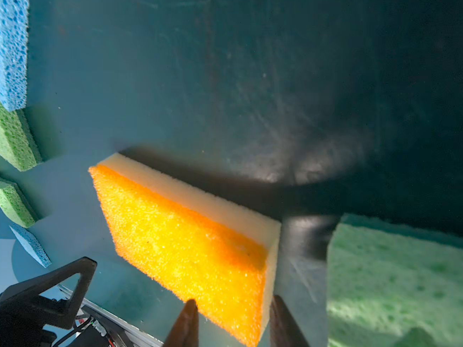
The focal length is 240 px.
(1) Copying the photo's arrangement of the orange sponge at pixel (193, 239) and the green sponge at pixel (0, 126) onto a shelf, which side would the orange sponge at pixel (193, 239) occupy, right or left?
Solution: right
(2) When swapping the orange sponge at pixel (193, 239) and the green sponge at pixel (0, 126), which object travels toward the right of the frame: the orange sponge at pixel (193, 239) or the green sponge at pixel (0, 126)?
Solution: the green sponge
(3) Suppose a sound pulse were emitted from the camera. Which would it hit sooner, the green sponge at pixel (0, 126) or the orange sponge at pixel (193, 239)?
Solution: the orange sponge
